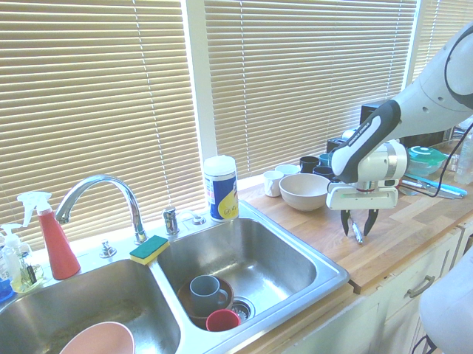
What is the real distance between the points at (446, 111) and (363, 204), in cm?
41.6
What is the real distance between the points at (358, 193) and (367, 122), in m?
0.302
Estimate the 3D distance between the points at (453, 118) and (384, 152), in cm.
20.0
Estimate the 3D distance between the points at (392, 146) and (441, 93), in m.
0.243
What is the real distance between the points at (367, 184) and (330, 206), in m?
0.120
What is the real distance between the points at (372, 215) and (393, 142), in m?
0.261
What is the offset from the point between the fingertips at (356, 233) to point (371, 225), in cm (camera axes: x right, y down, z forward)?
3.5, -2.9, -2.4
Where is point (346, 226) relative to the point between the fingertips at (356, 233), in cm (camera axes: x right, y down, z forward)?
-4.1, -2.7, -2.2
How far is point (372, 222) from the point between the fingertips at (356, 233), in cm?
6.0
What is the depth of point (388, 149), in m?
0.683
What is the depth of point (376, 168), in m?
0.677
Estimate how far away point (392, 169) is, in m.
0.680
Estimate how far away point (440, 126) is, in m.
0.509
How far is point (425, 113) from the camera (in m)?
0.499
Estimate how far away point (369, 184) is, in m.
0.795
